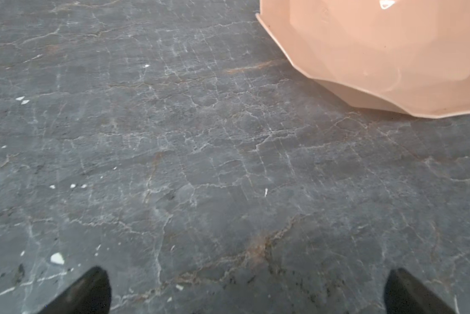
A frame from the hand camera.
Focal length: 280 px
In the gripper's own coordinates, how far up or down is the peach scalloped plate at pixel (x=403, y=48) from its approach axis? Give it in cm. Format: JSON Use signs: + is up. Answer: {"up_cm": 0.9}
Sideways move to line up with the peach scalloped plate, please. Give it in cm. Format: JSON Use signs: + is right. Answer: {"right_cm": 18.2}
How far must I push the gripper forward so the fingertips line up with the peach scalloped plate? Give it in cm. Format: JSON Answer: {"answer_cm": 26.3}
